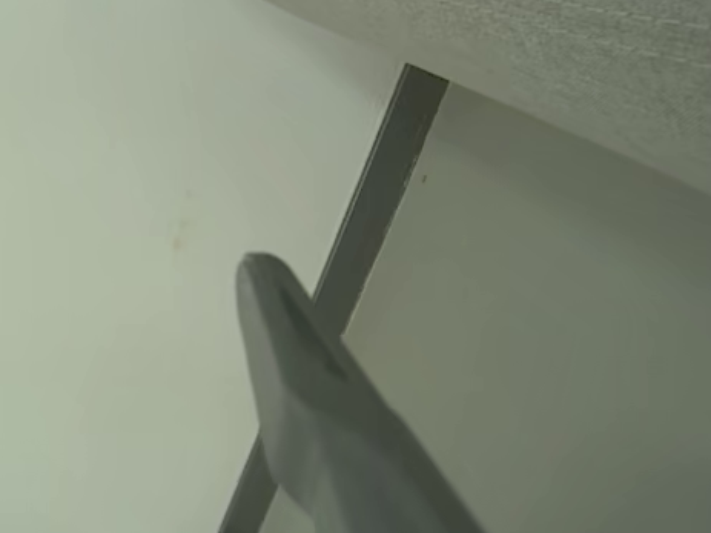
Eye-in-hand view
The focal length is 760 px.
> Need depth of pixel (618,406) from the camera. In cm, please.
The camera is 57.4 cm from pixel (618,406).
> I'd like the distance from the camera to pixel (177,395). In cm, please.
The depth is 76.5 cm.
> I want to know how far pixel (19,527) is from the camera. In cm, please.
The depth is 75.2 cm.
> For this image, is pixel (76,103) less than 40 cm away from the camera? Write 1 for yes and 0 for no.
0
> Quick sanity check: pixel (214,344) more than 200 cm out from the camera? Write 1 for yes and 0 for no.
0
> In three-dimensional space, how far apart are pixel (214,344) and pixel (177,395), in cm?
Approximately 6.9 cm.
